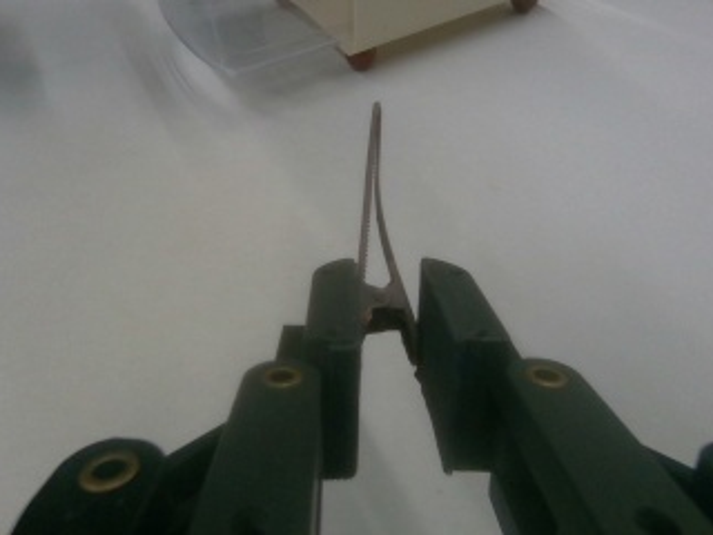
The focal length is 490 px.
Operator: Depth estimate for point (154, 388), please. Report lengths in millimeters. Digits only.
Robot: 157
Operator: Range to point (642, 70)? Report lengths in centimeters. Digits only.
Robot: 26.9
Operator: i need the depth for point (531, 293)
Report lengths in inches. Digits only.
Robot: 7.1
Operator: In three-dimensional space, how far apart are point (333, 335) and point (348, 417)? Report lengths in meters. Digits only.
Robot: 0.013
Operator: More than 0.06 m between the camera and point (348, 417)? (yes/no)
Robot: Yes.
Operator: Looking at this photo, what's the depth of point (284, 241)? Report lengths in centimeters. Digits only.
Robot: 19.6
